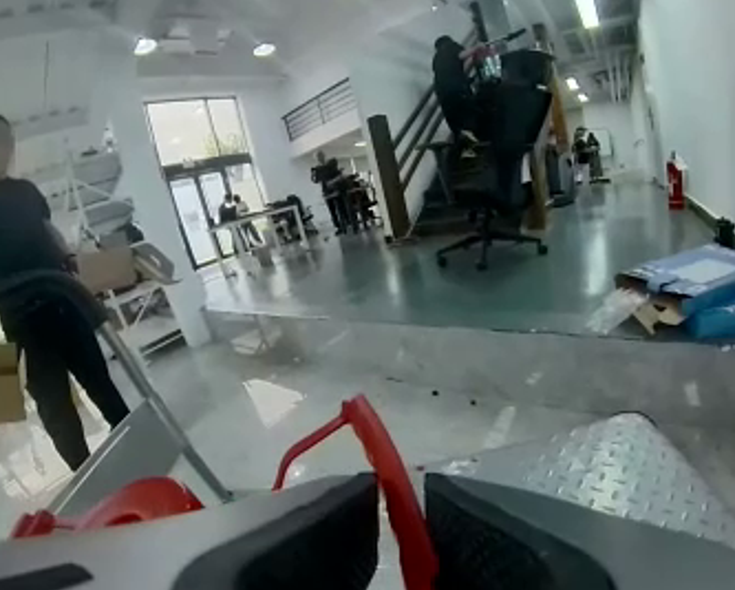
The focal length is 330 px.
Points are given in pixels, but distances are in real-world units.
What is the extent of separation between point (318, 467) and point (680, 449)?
1.128 meters

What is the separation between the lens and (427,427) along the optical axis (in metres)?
1.099

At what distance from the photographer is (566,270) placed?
1.386 m

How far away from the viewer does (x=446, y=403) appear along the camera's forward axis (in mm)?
1194

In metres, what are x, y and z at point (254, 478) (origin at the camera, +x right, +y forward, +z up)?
(-0.417, 1.087, -0.651)

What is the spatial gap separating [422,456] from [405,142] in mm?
3256

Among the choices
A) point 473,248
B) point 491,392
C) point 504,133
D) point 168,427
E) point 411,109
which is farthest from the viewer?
point 411,109

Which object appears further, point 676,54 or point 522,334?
point 676,54

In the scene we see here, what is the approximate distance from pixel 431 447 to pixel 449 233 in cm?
238.5

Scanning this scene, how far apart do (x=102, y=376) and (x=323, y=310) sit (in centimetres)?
113.3

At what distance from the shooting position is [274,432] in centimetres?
133.4

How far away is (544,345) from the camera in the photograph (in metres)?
0.923

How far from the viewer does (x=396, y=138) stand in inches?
128.06

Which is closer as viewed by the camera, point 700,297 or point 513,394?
point 700,297

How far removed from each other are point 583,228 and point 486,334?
66.30 inches

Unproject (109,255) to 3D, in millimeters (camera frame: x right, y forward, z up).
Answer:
(-1027, 1171, 165)

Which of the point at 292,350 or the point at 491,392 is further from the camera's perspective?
the point at 292,350

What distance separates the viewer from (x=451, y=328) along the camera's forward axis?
1.144 meters

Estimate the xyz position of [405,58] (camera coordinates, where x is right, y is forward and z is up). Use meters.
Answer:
(0.384, 3.502, 2.811)

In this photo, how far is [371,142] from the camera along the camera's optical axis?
9.977 ft

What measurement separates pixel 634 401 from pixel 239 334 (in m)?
2.374

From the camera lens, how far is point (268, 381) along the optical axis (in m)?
1.810

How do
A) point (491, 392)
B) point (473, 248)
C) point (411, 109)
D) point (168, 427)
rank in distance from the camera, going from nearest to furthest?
point (168, 427), point (491, 392), point (473, 248), point (411, 109)
